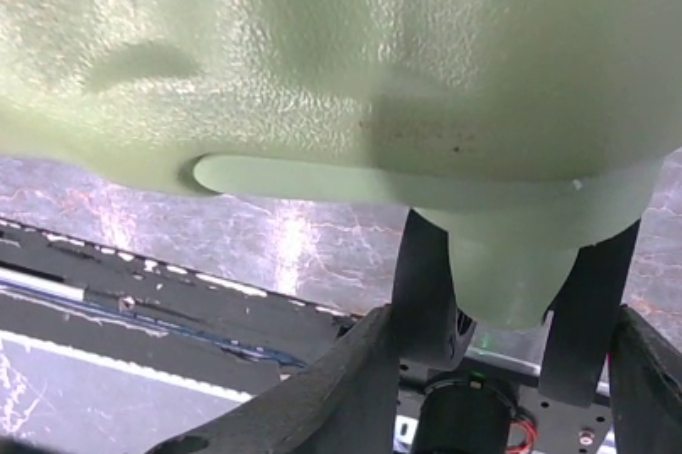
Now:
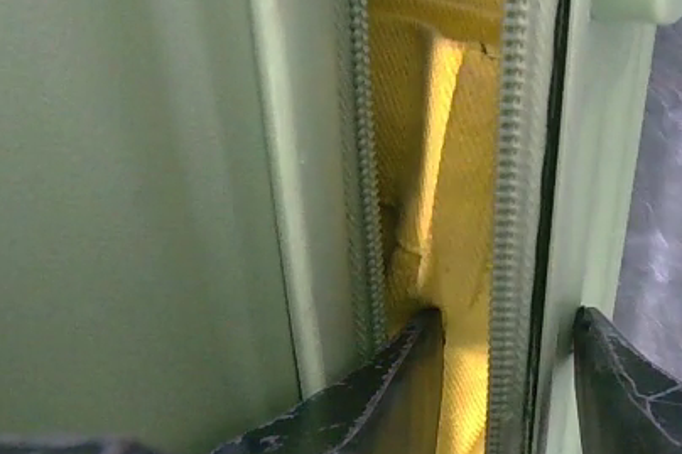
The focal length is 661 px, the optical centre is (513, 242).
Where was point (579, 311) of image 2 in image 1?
on the gripper
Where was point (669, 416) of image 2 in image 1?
on the gripper
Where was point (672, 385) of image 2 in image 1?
on the gripper
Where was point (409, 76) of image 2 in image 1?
out of view
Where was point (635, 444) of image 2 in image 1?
on the gripper
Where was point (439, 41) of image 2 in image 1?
out of view
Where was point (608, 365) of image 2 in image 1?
on the gripper
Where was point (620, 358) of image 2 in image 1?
on the gripper
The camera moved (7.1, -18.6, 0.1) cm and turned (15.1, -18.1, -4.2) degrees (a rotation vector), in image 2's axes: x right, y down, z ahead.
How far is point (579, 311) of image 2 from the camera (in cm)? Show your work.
In image 1: it moves with the camera, so can't triangulate
Estimated depth ≈ 14.0 cm
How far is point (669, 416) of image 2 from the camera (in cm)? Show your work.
In image 1: it moves with the camera, so can't triangulate
Estimated depth ≈ 8.5 cm
